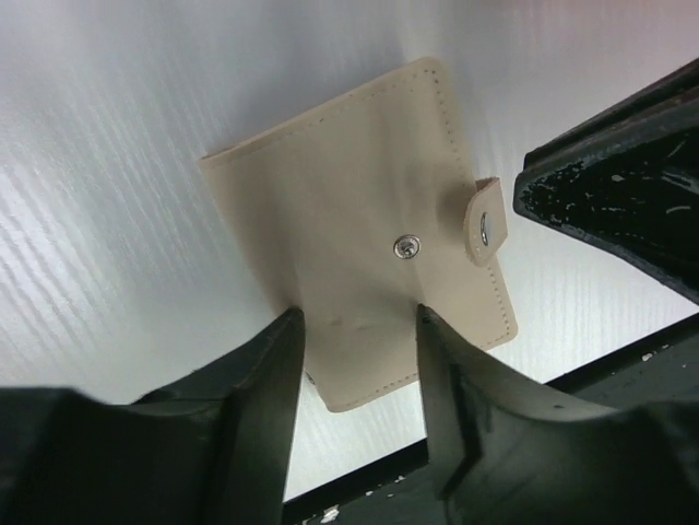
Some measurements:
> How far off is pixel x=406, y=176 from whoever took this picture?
13.9 cm
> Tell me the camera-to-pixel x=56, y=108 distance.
11.4 cm
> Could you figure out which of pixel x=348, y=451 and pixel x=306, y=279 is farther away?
pixel x=348, y=451
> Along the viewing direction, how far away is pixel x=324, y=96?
13.5 cm
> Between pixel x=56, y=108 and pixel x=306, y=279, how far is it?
8.6 cm
